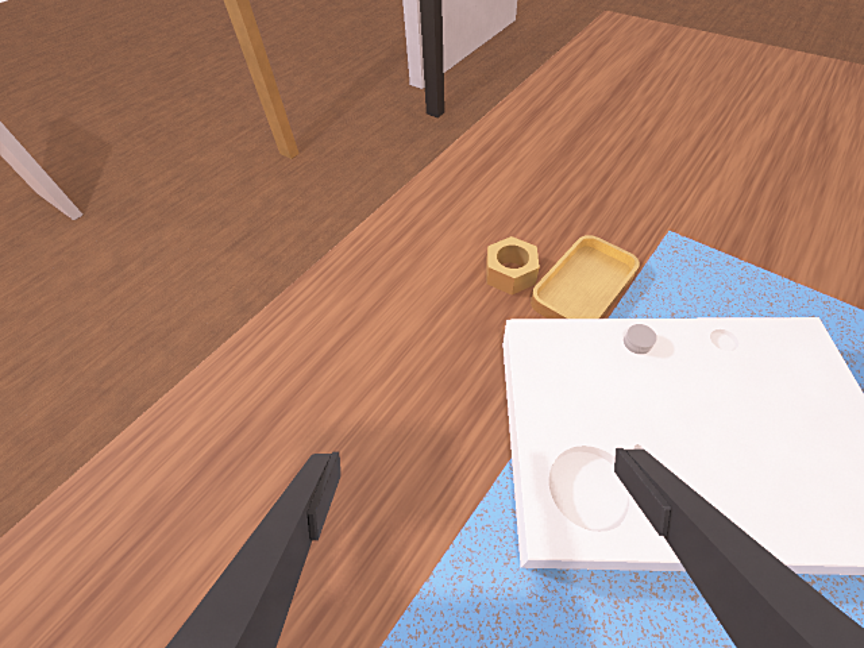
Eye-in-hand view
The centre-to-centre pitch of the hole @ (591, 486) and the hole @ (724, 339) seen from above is 11.2 centimeters.
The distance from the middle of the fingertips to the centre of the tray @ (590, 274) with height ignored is 17.3 centimeters.
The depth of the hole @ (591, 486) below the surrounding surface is 0.8 centimeters.
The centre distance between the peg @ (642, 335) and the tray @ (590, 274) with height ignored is 6.2 centimeters.
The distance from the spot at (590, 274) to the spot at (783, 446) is 14.0 centimeters.
